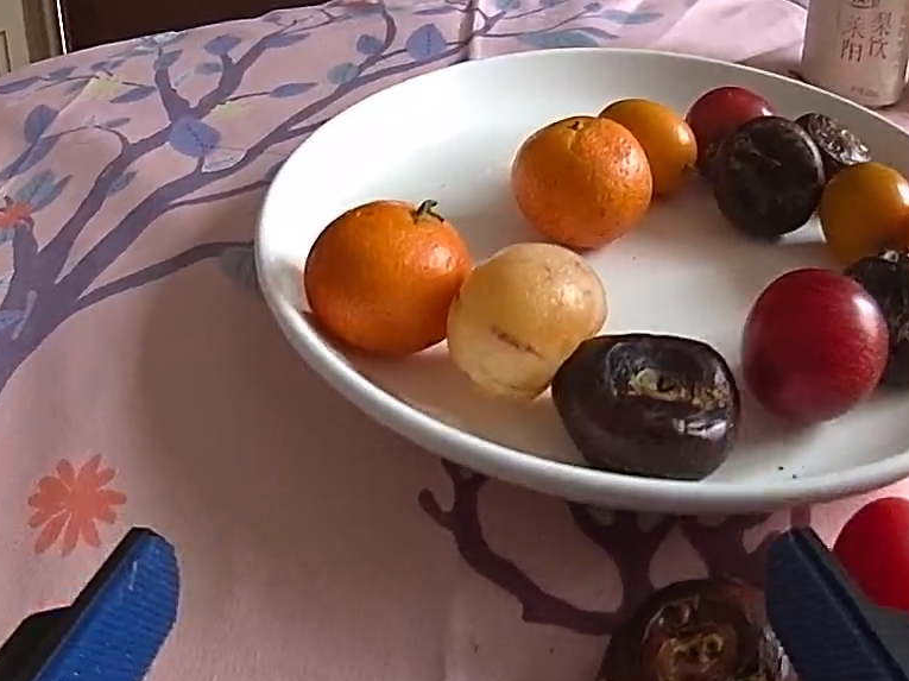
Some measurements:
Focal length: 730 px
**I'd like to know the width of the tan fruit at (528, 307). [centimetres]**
around 3.9 centimetres

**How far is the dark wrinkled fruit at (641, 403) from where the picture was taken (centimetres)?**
around 15.8 centimetres

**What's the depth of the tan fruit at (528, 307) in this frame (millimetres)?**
around 167 millimetres

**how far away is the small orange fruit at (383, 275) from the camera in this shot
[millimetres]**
around 182 millimetres

